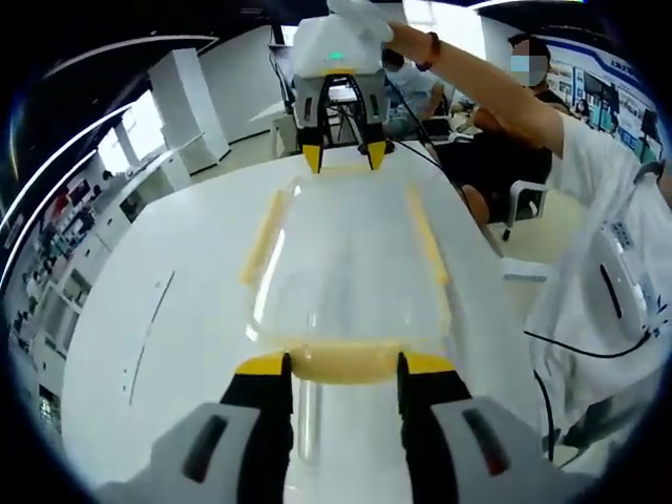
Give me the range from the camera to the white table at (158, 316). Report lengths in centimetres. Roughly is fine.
29 cm

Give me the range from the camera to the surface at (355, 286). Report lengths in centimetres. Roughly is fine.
24 cm

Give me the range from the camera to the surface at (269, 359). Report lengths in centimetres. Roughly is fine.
10 cm

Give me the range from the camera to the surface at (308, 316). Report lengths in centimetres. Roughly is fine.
23 cm

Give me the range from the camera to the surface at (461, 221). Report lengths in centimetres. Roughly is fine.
33 cm

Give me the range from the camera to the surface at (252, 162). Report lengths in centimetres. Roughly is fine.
289 cm

